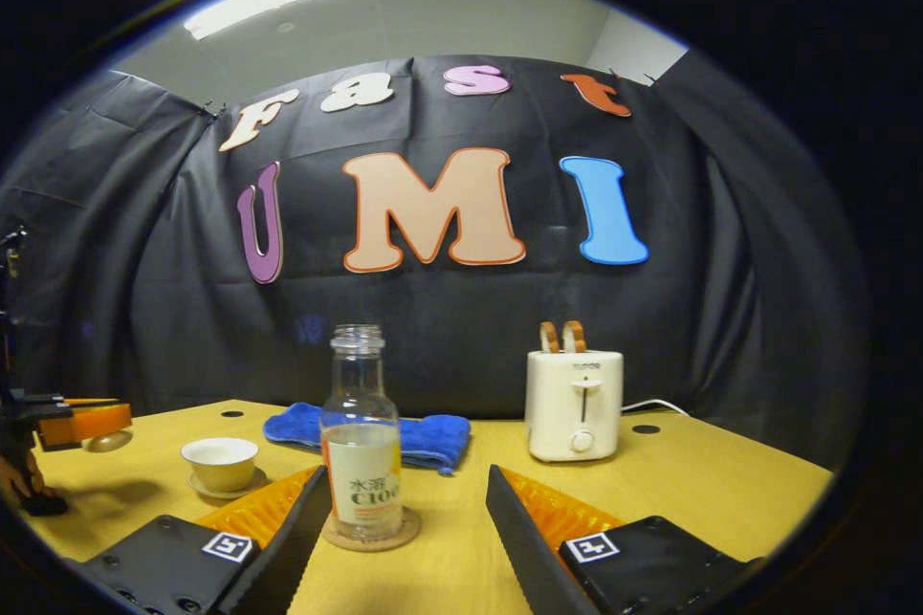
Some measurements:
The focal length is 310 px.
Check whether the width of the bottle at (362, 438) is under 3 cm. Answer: No.
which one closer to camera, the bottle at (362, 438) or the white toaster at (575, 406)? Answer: The bottle.
